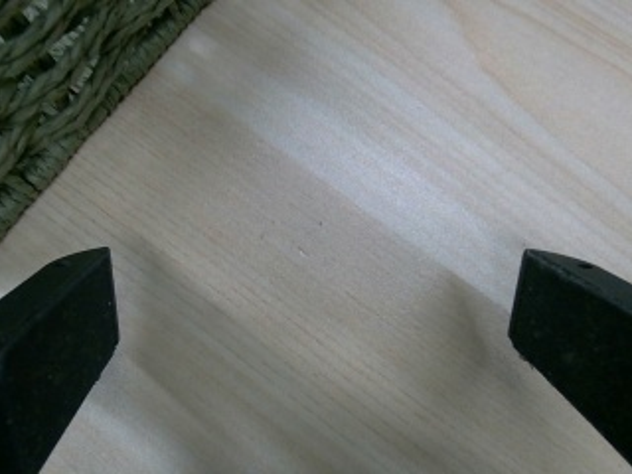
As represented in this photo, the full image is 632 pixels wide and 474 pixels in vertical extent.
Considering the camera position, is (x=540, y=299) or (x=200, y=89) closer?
(x=540, y=299)

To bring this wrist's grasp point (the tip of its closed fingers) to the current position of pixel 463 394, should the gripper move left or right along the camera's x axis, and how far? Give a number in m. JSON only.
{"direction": "right", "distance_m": 0.038}

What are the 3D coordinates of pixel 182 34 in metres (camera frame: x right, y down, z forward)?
(-0.038, -0.057, 0.118)

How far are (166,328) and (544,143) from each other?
0.11m

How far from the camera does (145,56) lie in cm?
10.9

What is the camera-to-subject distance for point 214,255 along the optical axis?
109mm

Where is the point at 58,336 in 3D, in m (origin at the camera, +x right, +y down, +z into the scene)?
(-0.039, 0.015, 0.062)

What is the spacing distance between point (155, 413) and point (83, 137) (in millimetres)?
72

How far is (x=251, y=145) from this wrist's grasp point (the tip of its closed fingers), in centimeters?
3.5

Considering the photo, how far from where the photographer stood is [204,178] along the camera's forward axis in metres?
0.11

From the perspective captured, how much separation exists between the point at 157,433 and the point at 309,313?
47 mm

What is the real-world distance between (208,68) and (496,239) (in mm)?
91

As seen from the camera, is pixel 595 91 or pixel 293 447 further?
pixel 595 91

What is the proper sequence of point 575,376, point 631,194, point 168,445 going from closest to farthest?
1. point 575,376
2. point 168,445
3. point 631,194

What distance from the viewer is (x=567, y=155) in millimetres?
123

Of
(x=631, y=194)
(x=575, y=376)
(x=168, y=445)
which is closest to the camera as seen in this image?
(x=575, y=376)

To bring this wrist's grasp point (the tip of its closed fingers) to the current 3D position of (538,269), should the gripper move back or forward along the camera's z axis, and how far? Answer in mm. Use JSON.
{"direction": "back", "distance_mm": 28}

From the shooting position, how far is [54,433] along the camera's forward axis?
0.06m

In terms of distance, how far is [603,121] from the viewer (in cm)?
12.6

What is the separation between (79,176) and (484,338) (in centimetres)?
11.3

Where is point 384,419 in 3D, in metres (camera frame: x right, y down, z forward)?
(0.016, 0.045, 0.106)

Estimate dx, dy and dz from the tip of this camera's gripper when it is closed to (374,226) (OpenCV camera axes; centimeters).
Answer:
(1.7, -0.9, 0.2)

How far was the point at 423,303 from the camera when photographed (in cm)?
11.2

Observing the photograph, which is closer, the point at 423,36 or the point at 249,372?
the point at 249,372

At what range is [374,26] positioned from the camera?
12.4cm

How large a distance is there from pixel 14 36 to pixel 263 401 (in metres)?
0.09

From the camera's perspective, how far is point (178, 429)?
10.1 cm
